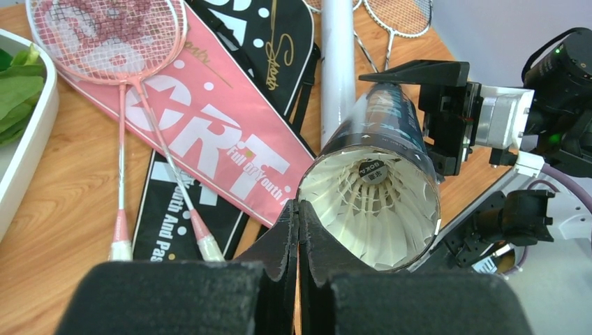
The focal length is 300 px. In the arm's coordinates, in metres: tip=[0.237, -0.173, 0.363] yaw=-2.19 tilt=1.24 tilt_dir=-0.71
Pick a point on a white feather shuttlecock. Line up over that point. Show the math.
White feather shuttlecock: at (377, 209)
Going straight down, the gripper lands at: (240, 251)
Offset right in the image ~ 0.044 m
Offset up in the image ~ 0.001 m
Image right, in the arm's axes = (cos(yaw), sin(yaw)) = (cos(-2.19), sin(-2.19)) = (-0.580, -0.814)
Image up, in the arm's axes = (-sin(yaw), cos(yaw)) = (0.814, -0.580)
Move = offset right * image right + offset up * image up = 0.044 * (-0.580, -0.814) + 0.001 * (0.814, -0.580) = (-0.025, -0.036) m
New position = tip + move = (0.237, -0.173) + (-0.025, -0.036) = (0.212, -0.209) m
Distance to move = sqrt((-0.025)**2 + (-0.036)**2) = 0.044 m
Lined up to begin with (within 0.02 m)? 0.044 >= 0.02, so no
